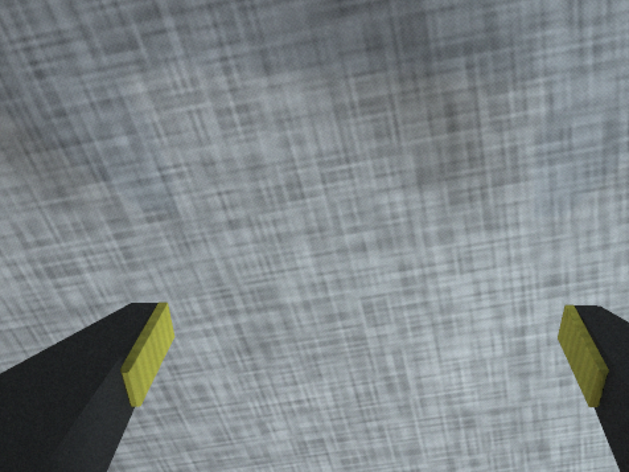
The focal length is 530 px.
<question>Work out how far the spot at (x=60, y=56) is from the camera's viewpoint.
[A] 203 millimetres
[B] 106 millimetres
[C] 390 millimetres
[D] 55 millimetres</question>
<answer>[B] 106 millimetres</answer>
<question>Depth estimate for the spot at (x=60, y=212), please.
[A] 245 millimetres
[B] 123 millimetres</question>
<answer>[B] 123 millimetres</answer>
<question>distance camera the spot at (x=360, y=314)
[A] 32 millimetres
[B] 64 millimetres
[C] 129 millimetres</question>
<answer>[C] 129 millimetres</answer>
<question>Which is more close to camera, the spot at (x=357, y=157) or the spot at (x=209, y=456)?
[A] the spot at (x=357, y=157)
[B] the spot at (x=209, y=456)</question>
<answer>[A] the spot at (x=357, y=157)</answer>
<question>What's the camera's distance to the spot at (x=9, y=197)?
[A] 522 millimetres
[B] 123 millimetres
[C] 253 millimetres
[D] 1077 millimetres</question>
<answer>[B] 123 millimetres</answer>
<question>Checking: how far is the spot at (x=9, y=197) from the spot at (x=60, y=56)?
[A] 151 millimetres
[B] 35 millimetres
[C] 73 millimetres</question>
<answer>[B] 35 millimetres</answer>
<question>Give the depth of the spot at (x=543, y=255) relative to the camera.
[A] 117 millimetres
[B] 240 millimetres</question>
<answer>[A] 117 millimetres</answer>
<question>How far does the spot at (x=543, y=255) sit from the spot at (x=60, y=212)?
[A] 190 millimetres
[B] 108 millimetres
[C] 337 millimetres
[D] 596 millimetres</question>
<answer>[B] 108 millimetres</answer>
